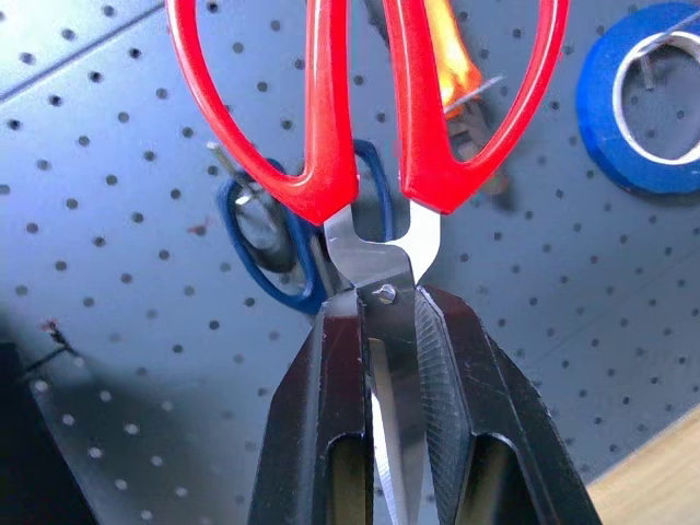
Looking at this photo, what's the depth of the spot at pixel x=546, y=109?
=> 27.1cm
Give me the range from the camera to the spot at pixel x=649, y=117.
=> 27.5cm
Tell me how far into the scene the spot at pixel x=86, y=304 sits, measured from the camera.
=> 26.0cm
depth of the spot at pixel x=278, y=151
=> 26.2cm
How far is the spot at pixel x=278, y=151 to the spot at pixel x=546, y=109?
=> 17.1cm
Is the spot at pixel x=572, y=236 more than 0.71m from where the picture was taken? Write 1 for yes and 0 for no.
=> 0
